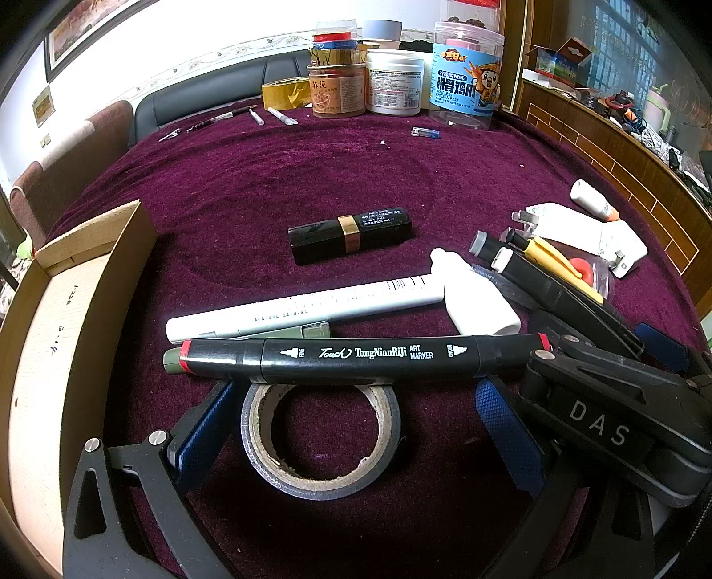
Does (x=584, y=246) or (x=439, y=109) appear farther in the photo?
(x=439, y=109)

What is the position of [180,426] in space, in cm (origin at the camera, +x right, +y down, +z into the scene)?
(-5.8, 4.1, 6.8)

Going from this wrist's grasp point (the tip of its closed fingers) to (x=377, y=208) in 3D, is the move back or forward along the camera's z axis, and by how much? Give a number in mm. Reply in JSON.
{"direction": "forward", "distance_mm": 58}

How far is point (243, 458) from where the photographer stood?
9.3 cm

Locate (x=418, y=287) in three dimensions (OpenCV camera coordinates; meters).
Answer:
(0.029, -0.006, 0.128)

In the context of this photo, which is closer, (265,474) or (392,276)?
(265,474)

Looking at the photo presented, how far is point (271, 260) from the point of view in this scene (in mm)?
158

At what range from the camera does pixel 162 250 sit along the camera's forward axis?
168mm

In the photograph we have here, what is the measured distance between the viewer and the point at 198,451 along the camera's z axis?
2.60 inches

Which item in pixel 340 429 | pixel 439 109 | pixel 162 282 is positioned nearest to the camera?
pixel 340 429

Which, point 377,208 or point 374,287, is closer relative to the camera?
point 374,287

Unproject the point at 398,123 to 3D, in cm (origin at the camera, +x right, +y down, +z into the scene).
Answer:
(5.2, -22.8, 29.5)

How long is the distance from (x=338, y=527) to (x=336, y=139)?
0.333 metres

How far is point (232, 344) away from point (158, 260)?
13.5 centimetres

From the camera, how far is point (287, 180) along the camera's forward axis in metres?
0.214

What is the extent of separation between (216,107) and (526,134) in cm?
136.9

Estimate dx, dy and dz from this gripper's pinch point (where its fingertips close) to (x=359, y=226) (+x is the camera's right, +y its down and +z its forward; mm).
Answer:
(1, -77, 21)

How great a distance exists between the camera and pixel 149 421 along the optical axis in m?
0.096

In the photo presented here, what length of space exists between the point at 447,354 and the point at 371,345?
1.01 inches

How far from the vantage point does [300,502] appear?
8.3 cm

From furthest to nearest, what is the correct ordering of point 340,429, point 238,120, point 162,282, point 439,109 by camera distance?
point 238,120, point 439,109, point 162,282, point 340,429

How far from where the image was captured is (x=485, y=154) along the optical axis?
26.0cm

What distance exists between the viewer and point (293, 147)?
26.2 cm

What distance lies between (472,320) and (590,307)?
7.6 cm

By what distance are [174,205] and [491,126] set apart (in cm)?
42.9

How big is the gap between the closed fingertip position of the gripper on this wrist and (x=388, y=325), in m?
0.027

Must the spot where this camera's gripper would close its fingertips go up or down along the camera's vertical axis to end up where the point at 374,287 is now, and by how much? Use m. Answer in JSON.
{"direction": "up", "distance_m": 0.041}
